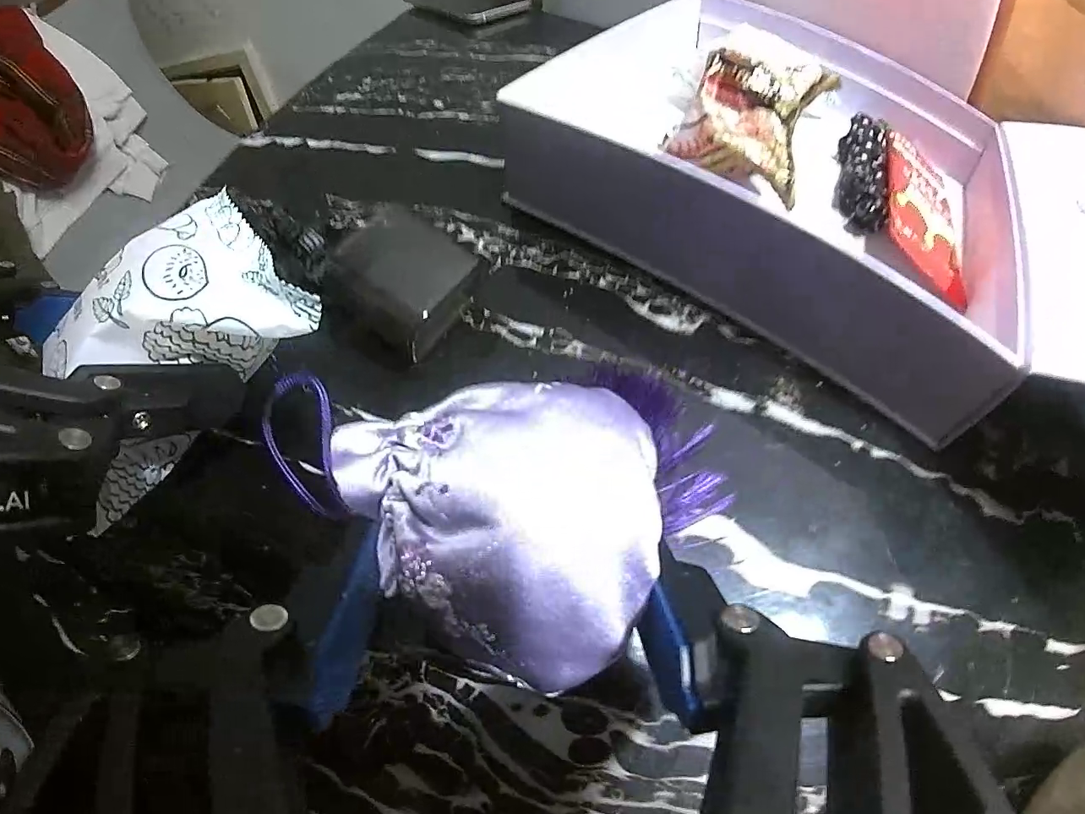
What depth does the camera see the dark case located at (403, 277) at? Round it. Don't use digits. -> Seventeen centimetres.
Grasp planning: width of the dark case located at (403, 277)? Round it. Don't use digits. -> Five centimetres.
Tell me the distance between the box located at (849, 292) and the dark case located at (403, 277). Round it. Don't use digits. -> Fifteen centimetres.
